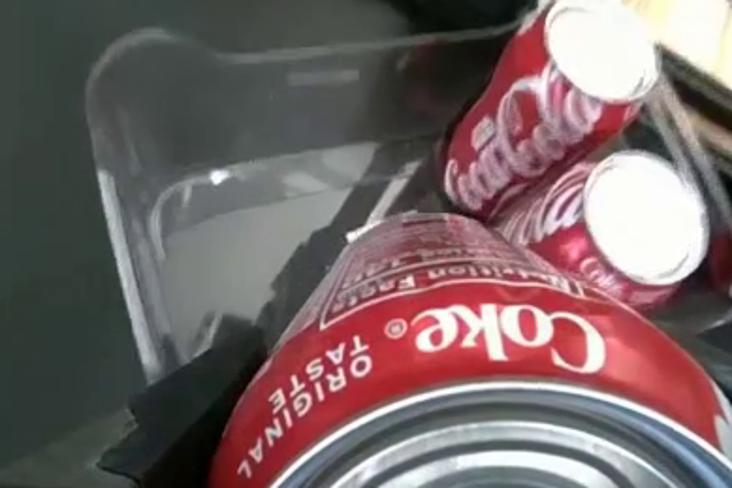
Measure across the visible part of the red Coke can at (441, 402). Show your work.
Actual span ≈ 5.6 cm
Opposite edges: (239, 402), (727, 402)
Span in pixels = 727 - 239 = 488 px
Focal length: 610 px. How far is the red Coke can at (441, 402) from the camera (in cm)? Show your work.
Depth = focal length · actual span / span in pixels = 610 · 5.6 / 488 = 7.0 cm
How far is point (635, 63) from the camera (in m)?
0.27
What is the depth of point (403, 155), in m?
0.37
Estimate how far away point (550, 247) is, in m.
0.25
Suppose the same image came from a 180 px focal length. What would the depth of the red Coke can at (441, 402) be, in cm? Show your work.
Depth = focal length · actual span / span in pixels = 180 · 5.6 / 488 = 2.1 cm
